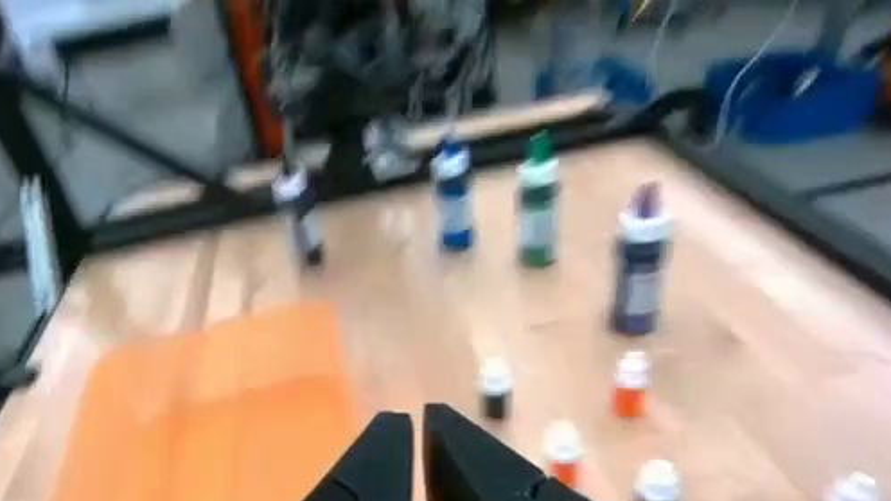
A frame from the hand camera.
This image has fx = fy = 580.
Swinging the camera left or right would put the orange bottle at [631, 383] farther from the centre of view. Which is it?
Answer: left
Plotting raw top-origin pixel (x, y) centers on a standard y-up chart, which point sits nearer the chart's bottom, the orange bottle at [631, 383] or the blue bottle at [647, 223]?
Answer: the blue bottle
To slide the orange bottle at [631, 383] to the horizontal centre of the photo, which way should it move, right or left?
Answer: left
